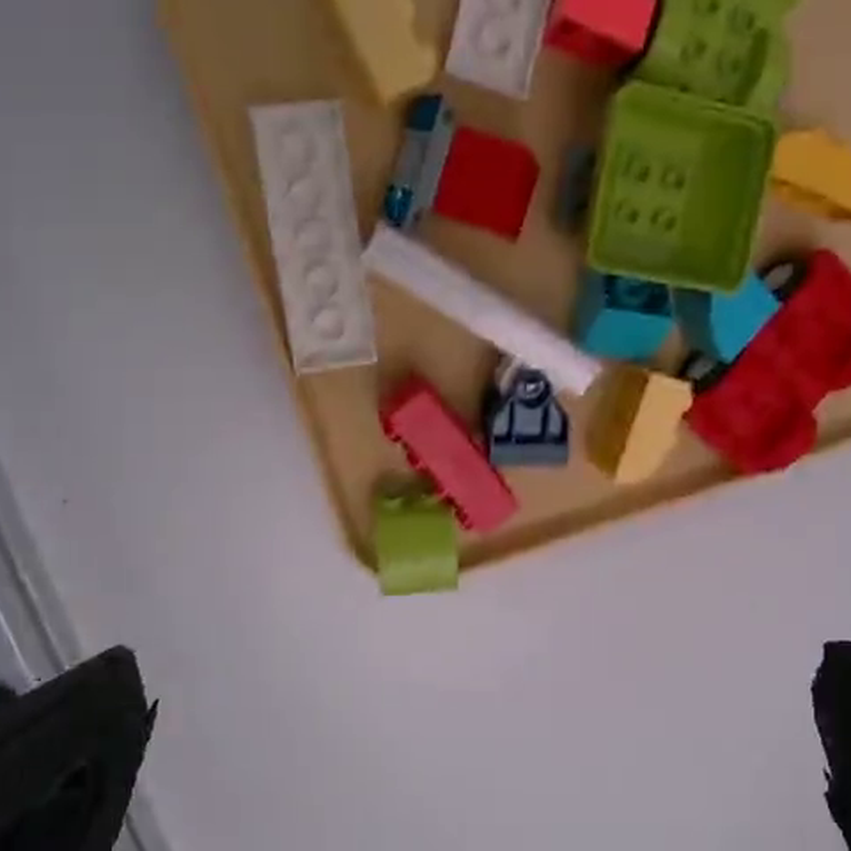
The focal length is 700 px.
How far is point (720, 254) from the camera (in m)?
0.26
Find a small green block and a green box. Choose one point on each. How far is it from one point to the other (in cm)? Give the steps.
Small green block: pixel (415, 545), depth: about 28.0 cm
Green box: pixel (678, 220), depth: about 26.1 cm
Offset in the image plane: about 16.1 cm
Depth offset = 28.0 - 26.1 = 1.9 cm
Distance = sqrt(offset in the image plane^2 + depth offset^2) = sqrt(16.1^2 + 1.9^2) = 16.2 cm
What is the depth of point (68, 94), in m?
0.24
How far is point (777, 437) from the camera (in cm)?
30.5
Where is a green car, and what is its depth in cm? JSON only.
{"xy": [718, 43], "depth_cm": 25.4}
